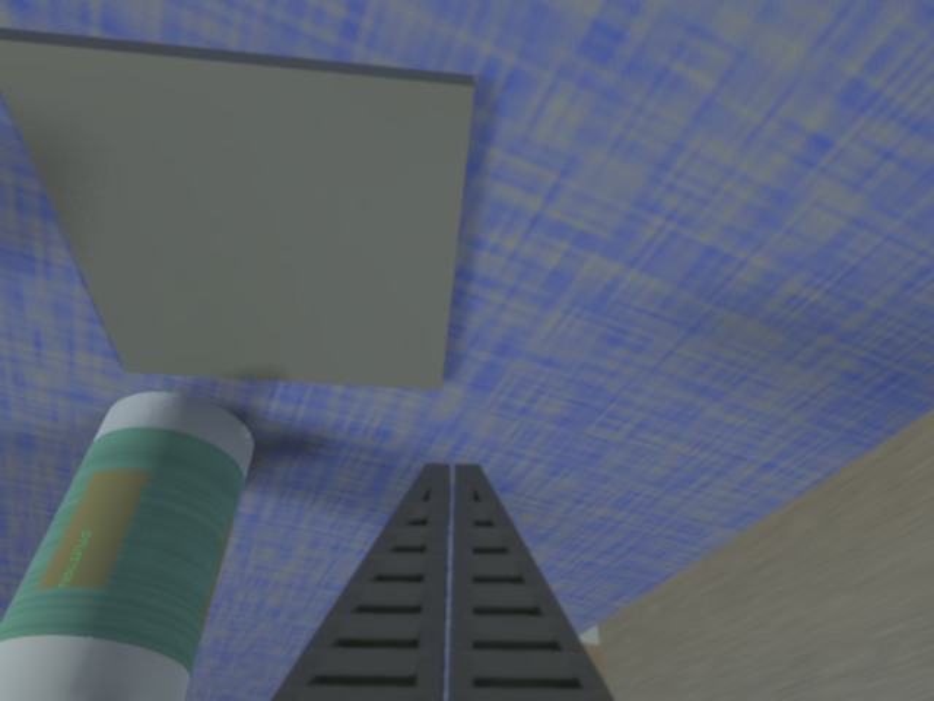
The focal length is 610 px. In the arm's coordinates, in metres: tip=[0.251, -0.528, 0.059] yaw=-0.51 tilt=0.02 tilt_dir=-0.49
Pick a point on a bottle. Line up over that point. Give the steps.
Bottle: pixel (130, 558)
Where the gripper would land: (453, 252)
Offset right in the picture ≈ -0.091 m
Offset up in the picture ≈ -0.066 m
Picture right, in the arm's axes = (cos(yaw), sin(yaw)) = (cos(-0.51), sin(-0.51)) = (0.873, -0.488)
Picture up, in the arm's axes = (-sin(yaw), cos(yaw)) = (0.488, 0.873)
Move = offset right × picture right + offset up × picture up = -0.091 × (0.873, -0.488) + (-0.066) × (0.488, 0.873) = (-0.112, -0.013) m
New position = tip + move = (0.251, -0.528) + (-0.112, -0.013) = (0.139, -0.541) m
Distance to move = √((-0.112)² + (-0.013)²) = 0.113 m
Lined up before moving (within 0.02 m)? 0.113 ≥ 0.02, so no
